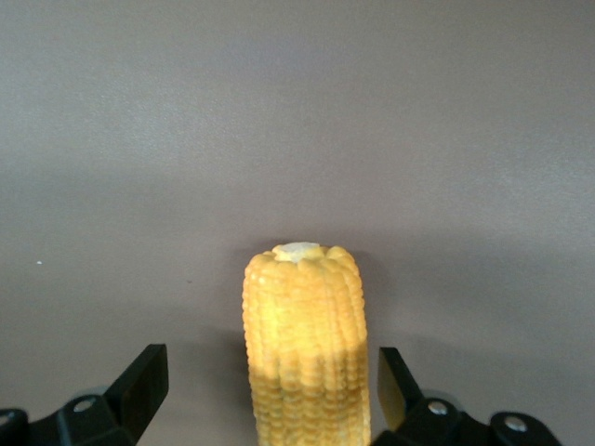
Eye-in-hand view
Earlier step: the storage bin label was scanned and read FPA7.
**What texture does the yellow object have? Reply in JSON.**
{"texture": "bumpy rows of kernels"}

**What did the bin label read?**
The bin label read FPA7.

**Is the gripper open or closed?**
The gripper is open.

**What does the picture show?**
A piece of yellow corn on the cob is between two black gripper fingers, against a plain grey surface.

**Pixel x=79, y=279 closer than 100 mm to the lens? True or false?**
False

